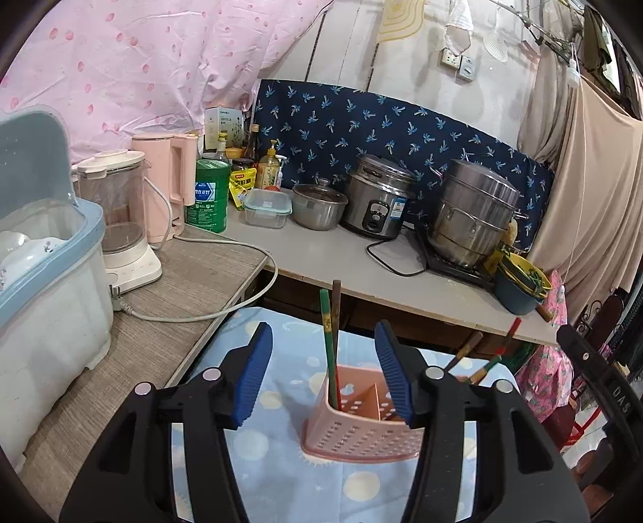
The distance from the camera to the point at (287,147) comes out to 103 cm.
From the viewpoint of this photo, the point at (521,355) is 70 cm away.
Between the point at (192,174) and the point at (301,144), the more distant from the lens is the point at (301,144).
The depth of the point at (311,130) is 96 cm.
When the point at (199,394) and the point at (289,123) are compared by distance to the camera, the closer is the point at (199,394).
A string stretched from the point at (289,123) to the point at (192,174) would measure 69 cm.
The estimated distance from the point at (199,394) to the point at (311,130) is 108 cm.
